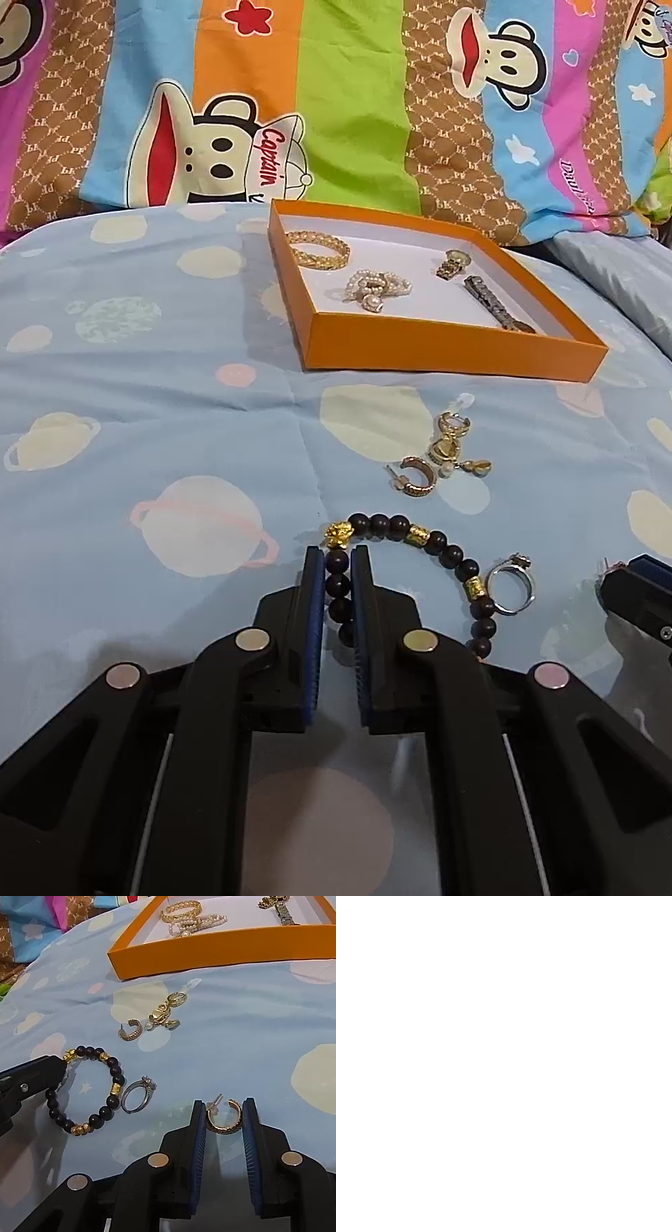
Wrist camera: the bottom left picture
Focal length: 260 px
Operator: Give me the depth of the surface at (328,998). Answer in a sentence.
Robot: The surface at (328,998) is at a depth of 6.0 in.
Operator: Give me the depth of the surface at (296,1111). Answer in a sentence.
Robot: The surface at (296,1111) is at a depth of 4.7 in.
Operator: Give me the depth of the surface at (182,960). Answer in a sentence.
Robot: The surface at (182,960) is at a depth of 8.5 in.
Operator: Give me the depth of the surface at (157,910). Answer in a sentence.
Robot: The surface at (157,910) is at a depth of 12.7 in.
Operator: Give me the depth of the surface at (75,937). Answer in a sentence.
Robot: The surface at (75,937) is at a depth of 16.1 in.
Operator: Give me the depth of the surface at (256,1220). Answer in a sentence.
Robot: The surface at (256,1220) is at a depth of 3.8 in.
